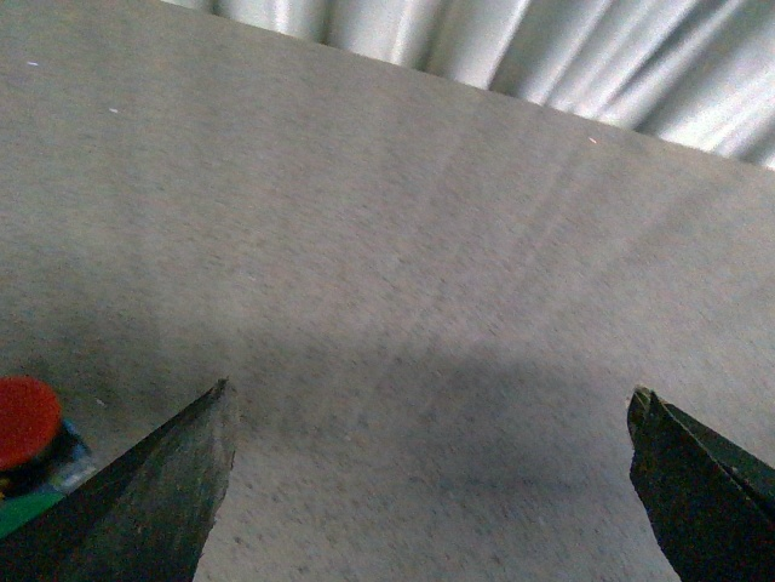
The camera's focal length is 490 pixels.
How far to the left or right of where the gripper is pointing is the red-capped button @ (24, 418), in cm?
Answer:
Best guess: 12.0 centimetres left.
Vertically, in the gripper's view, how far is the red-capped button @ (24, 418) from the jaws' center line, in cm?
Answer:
A correction of 3.6 centimetres down.
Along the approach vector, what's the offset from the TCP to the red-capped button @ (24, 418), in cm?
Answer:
The red-capped button @ (24, 418) is 3.2 centimetres ahead.
